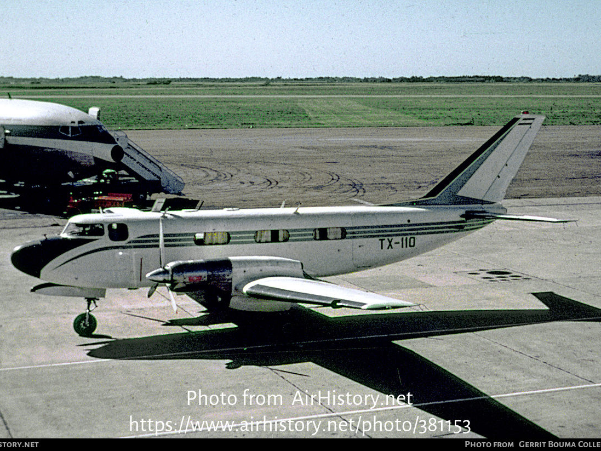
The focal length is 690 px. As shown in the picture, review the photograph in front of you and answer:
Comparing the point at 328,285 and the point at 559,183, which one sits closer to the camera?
the point at 328,285

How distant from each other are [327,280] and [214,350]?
788 cm

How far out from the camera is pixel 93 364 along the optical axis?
1712 cm

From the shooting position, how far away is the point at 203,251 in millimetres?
19903

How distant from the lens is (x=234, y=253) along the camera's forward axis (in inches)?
795

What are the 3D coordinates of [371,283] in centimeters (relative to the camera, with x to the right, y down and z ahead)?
(262, 211, 2521)

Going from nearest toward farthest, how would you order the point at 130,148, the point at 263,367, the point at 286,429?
the point at 286,429, the point at 263,367, the point at 130,148

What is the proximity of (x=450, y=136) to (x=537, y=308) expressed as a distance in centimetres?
5902

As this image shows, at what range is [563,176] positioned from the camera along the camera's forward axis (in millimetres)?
52024

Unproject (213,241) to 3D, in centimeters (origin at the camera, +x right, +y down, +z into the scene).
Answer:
(-253, 46, 2001)

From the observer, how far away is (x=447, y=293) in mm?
24006

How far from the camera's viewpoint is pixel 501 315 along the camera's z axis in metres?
21.5

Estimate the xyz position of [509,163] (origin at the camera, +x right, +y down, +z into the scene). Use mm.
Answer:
(7096, -2105, 23337)

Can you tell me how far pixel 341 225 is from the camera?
69.9 ft

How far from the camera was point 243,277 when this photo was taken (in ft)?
61.4

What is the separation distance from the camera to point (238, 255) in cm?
2025

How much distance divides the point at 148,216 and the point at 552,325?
40.6ft

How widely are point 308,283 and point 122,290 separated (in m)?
8.38

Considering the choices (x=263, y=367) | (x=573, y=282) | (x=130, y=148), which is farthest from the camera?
(x=130, y=148)

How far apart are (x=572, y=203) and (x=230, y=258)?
2965 centimetres

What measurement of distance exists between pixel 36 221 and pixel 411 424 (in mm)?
26928

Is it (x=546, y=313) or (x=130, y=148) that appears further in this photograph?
(x=130, y=148)

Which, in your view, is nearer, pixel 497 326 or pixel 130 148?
pixel 497 326
